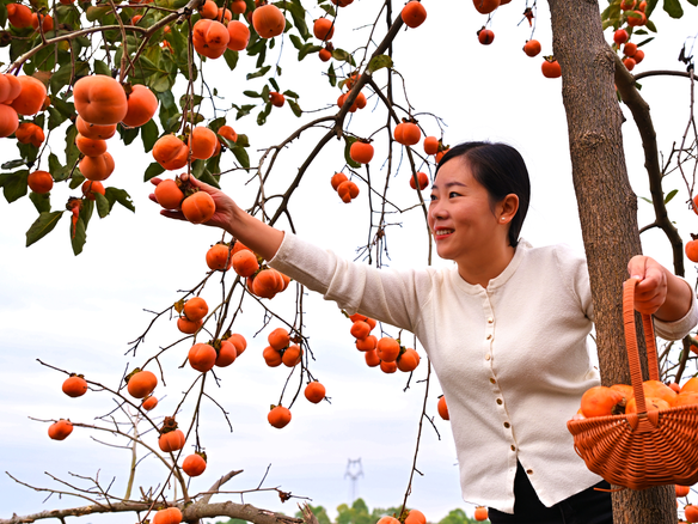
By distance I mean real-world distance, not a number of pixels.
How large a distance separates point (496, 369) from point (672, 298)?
38 centimetres

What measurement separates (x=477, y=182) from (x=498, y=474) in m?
0.65

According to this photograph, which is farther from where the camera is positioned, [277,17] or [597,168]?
[277,17]

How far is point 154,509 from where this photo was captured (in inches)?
82.8

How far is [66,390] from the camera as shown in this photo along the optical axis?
1.92 metres

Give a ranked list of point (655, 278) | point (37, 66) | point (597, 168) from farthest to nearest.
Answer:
point (37, 66), point (597, 168), point (655, 278)

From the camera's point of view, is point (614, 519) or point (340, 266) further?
point (340, 266)

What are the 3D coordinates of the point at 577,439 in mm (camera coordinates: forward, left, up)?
(976, -347, -269)

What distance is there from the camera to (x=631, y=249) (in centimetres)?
121

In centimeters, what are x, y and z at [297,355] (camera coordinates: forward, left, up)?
(179, 14, -26)

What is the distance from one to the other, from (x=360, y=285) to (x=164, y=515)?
104cm

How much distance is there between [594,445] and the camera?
0.95 metres

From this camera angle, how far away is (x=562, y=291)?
1.40 m

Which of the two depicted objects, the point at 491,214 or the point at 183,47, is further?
the point at 183,47

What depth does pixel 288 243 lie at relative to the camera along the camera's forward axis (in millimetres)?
1449

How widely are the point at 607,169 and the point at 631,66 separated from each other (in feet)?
6.60

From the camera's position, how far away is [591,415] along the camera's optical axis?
985mm

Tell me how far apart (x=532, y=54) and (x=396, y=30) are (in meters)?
1.01

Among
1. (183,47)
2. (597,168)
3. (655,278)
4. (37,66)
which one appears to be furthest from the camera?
(183,47)

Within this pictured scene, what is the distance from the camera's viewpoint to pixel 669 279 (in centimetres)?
112

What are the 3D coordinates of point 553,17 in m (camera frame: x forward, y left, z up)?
(1.53, -0.48, 0.58)

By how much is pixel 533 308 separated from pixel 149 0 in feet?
5.30

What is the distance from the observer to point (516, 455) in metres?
1.37
